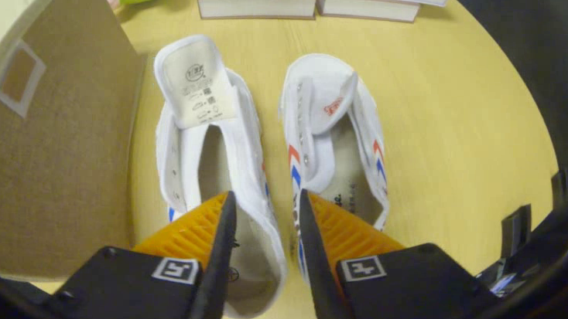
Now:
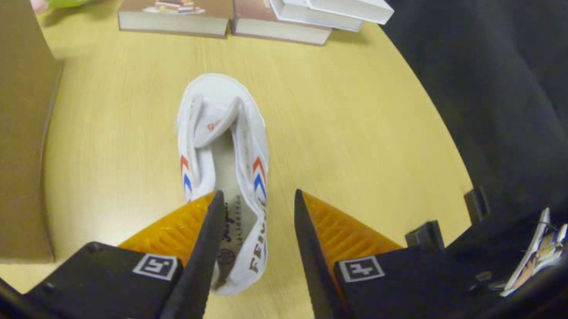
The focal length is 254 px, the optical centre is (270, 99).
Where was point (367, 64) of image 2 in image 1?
[458, 40]
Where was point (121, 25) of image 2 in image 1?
[203, 13]
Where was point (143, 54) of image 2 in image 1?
[232, 41]
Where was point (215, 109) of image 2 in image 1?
[324, 91]
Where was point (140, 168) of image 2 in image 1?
hidden
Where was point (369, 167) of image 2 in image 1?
[473, 148]
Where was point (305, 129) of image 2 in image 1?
[411, 110]
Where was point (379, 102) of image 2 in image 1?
[476, 79]
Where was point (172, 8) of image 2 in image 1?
out of view
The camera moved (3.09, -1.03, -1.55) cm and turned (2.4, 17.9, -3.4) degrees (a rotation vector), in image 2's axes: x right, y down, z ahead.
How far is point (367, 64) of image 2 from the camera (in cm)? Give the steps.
Same point in image 1: (458, 40)
Lens distortion: too large to triangulate
Depth by eye ≈ 45.2 cm
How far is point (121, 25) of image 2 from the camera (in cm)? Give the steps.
Same point in image 1: (203, 13)
Lens distortion: too large to triangulate
Depth by eye ≈ 31.1 cm
